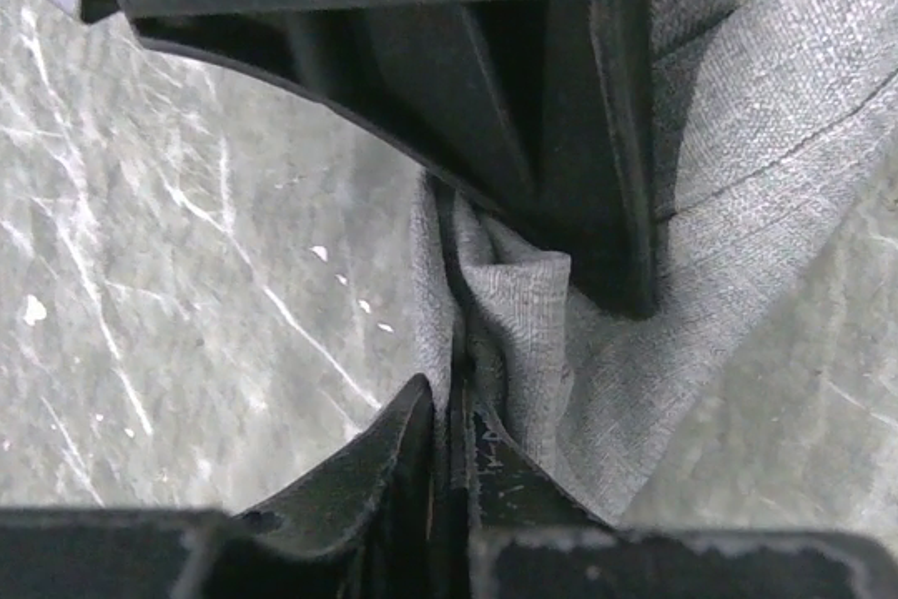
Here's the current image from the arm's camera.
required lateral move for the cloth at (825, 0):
Right
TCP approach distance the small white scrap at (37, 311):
3.4 inches
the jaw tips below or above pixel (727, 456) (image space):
Above
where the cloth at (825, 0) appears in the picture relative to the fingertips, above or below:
Above
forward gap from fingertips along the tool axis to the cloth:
1.5 inches
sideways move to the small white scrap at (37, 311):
Left 6.3 inches
